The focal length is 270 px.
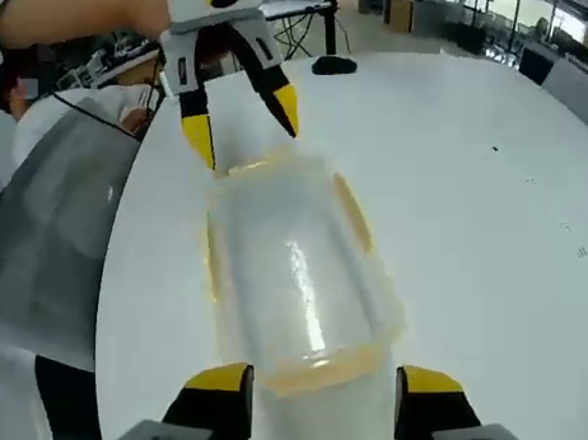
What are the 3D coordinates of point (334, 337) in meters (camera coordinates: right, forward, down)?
(0.032, 0.203, 0.096)

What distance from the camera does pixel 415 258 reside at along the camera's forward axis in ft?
0.776

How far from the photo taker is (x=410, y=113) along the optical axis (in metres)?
0.400

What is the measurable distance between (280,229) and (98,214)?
1.047ft

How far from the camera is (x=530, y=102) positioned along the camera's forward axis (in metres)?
0.446

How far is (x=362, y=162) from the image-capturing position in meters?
0.332

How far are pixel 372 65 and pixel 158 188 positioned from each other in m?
0.549

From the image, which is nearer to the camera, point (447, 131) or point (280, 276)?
point (280, 276)

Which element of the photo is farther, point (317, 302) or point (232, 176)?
point (232, 176)

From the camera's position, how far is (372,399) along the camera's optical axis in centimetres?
16.5

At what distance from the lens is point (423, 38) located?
3.233 meters

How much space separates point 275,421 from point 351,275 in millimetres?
145

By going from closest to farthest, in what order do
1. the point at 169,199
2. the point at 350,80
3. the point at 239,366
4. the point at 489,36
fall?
the point at 239,366
the point at 169,199
the point at 350,80
the point at 489,36

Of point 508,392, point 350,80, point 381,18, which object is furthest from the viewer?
point 381,18

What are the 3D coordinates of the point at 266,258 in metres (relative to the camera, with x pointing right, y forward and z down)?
(-0.027, 0.260, 0.038)

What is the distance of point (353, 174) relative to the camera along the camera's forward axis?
31.9 cm

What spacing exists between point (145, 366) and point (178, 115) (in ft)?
1.621

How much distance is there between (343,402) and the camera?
0.168m

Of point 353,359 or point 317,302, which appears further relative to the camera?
point 317,302

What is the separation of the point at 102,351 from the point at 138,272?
0.341 ft

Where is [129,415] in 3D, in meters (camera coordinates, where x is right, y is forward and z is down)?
(-0.165, 0.168, 0.180)

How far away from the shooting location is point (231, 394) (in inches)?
2.93

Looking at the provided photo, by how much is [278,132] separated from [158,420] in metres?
0.398
